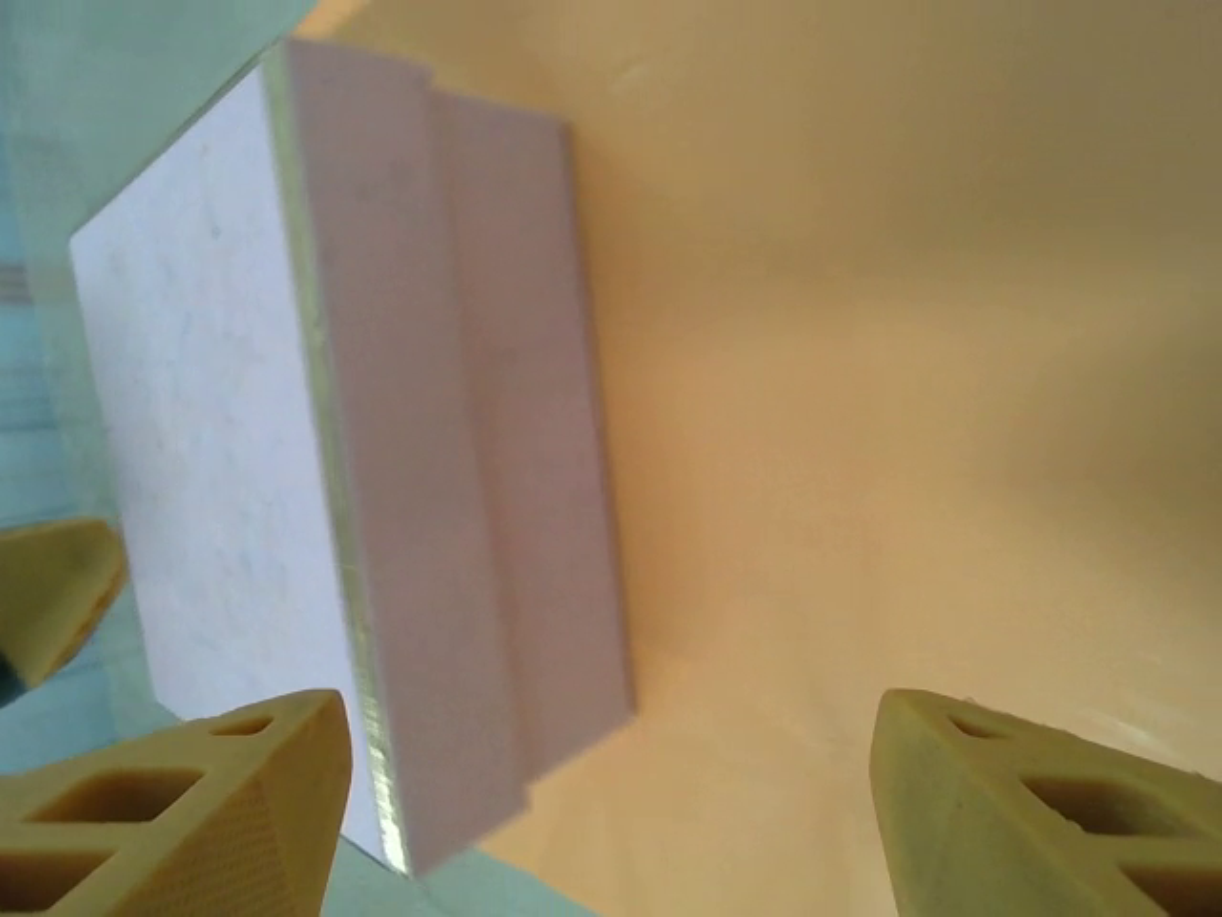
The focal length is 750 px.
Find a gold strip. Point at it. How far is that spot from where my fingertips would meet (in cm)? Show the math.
Where the fingertips would meet: pixel (612, 725), depth: about 9.4 cm
Gold strip: pixel (312, 314), depth: about 12.8 cm
Forward = object depth - fingertip depth = 12.8 - 9.4 = 3.4 cm
Right of the fingertips: about -5.1 cm
Down from the fingertips: about -5.8 cm
Distance = sqrt(forward^2 + right^2 + down^2) = sqrt(3.4^2 + (-5.1)^2 + (-5.8)^2) = 8.4 cm
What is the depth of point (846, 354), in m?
0.137
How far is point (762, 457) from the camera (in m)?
0.152
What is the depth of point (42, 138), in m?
0.495
